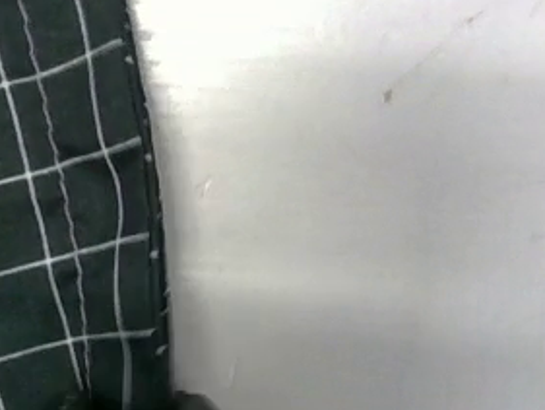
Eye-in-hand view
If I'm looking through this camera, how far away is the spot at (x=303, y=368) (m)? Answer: 0.146
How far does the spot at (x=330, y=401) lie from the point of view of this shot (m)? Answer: 0.147
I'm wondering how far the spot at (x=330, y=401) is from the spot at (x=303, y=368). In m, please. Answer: 0.008
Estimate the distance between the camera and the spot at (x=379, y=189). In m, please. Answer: 0.143
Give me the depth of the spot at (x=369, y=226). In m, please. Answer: 0.144
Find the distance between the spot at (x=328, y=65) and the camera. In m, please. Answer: 0.140
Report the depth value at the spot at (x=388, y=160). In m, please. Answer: 0.143
